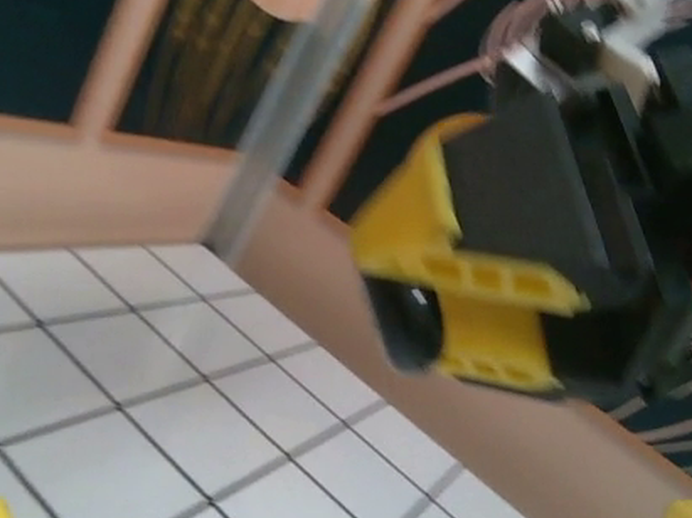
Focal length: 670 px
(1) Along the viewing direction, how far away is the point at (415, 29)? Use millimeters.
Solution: 754 millimeters
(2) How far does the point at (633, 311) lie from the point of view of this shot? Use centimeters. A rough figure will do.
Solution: 20 centimeters
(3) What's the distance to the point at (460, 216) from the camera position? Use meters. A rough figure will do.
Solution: 0.17 meters
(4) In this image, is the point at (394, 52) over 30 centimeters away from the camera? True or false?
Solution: true
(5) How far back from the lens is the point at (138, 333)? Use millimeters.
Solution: 573 millimeters
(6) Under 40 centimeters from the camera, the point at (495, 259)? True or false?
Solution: true
